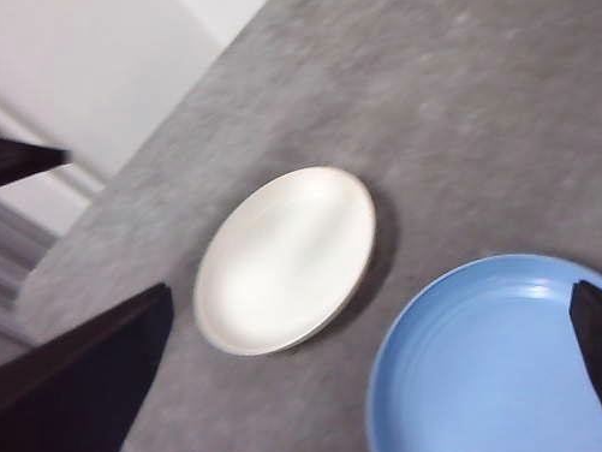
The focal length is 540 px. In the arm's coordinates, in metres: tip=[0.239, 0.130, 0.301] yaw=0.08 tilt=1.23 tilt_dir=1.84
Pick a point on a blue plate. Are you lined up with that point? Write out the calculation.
Blue plate: at (495, 362)
Spot straight below the gripper: below the image
Offset right in the image ≈ -0.042 m
Offset up in the image ≈ 0.112 m
Image right, in the arm's axes = (cos(yaw), sin(yaw)) = (cos(0.08), sin(0.08)) = (0.997, 0.080)
Image up, in the arm's axes = (-sin(yaw), cos(yaw)) = (-0.080, 0.997)
Move = offset right · image right + offset up · image up = -0.042 · (0.997, 0.080) + 0.112 · (-0.080, 0.997) = (-0.051, 0.108) m
Target = tip + move = (0.239, 0.130) + (-0.051, 0.108) = (0.188, 0.238) m
Length of the move = √((-0.051)² + 0.108²) = 0.119 m
Lined up (within 0.02 m)? 0.119 ≥ 0.02, so no
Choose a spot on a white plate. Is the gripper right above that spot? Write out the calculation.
White plate: at (287, 259)
Spot straight below the gripper: below the image
Offset right in the image ≈ -0.229 m
Offset up in the image ≈ 0.259 m
Image right, in the arm's axes = (cos(yaw), sin(yaw)) = (cos(0.08), sin(0.08)) = (0.997, 0.080)
Image up, in the arm's axes = (-sin(yaw), cos(yaw)) = (-0.080, 0.997)
Move = offset right · image right + offset up · image up = -0.229 · (0.997, 0.080) + 0.259 · (-0.080, 0.997) = (-0.249, 0.240) m
Target = tip + move = (0.239, 0.130) + (-0.249, 0.240) = (-0.010, 0.370) m
Length of the move = √((-0.249)² + 0.240²) = 0.346 m
Lined up (within 0.02 m)? 0.346 ≥ 0.02, so no
